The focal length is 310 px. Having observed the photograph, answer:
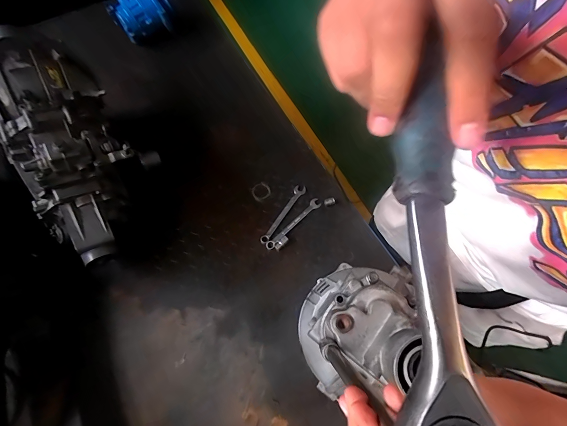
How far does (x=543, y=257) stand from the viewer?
318 mm

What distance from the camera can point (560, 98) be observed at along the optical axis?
233mm

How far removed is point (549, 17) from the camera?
220 mm

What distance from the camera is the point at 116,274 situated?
71.5cm

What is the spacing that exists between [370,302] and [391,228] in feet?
1.26

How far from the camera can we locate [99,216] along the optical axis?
68.5 centimetres

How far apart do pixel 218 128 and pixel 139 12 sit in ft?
1.51

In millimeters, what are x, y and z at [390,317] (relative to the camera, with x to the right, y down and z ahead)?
(123, 120, 353)

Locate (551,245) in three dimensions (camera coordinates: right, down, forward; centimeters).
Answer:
(26.5, 3.2, 30.3)

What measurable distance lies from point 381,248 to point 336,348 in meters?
0.45

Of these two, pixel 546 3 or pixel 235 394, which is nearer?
pixel 546 3

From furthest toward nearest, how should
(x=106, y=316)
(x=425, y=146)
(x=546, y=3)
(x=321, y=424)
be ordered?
1. (x=106, y=316)
2. (x=321, y=424)
3. (x=546, y=3)
4. (x=425, y=146)

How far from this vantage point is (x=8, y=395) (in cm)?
57.2

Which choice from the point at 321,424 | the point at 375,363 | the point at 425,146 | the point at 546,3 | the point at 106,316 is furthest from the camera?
the point at 106,316

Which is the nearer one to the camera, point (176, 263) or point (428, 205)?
point (428, 205)

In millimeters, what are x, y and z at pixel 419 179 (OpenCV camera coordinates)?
(69, -17, 155)

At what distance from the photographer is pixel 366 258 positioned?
2.478ft

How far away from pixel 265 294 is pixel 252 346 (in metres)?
0.12

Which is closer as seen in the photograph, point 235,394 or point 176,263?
point 235,394

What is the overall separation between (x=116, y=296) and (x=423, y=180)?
0.75 meters

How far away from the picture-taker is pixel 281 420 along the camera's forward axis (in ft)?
2.06

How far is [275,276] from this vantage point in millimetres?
757

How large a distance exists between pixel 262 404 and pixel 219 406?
9.0 centimetres
